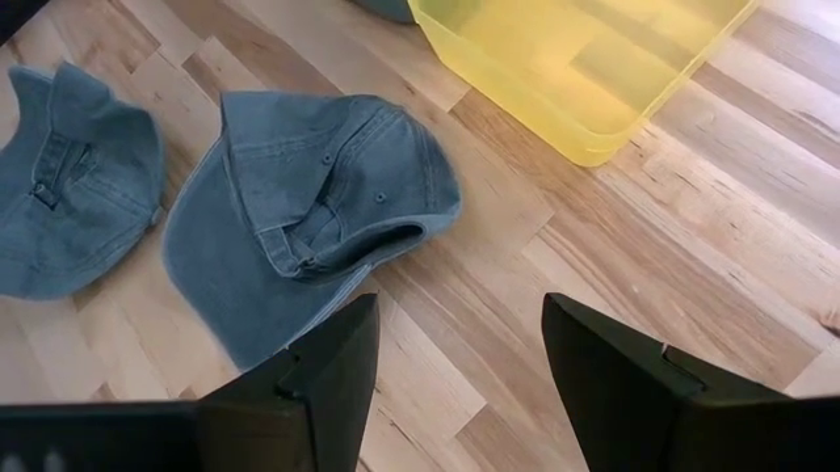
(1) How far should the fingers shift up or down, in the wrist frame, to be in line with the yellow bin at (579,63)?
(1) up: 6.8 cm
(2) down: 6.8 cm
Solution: (1) up: 6.8 cm
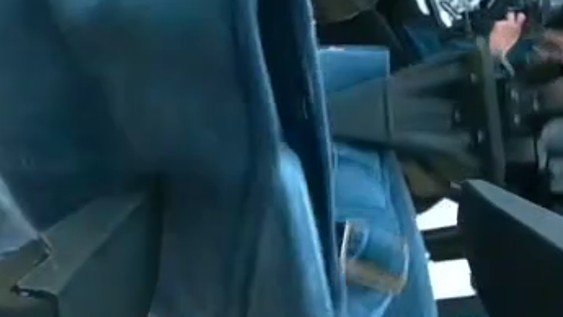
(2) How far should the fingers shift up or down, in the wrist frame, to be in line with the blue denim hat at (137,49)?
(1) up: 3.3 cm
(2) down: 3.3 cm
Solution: (1) up: 3.3 cm
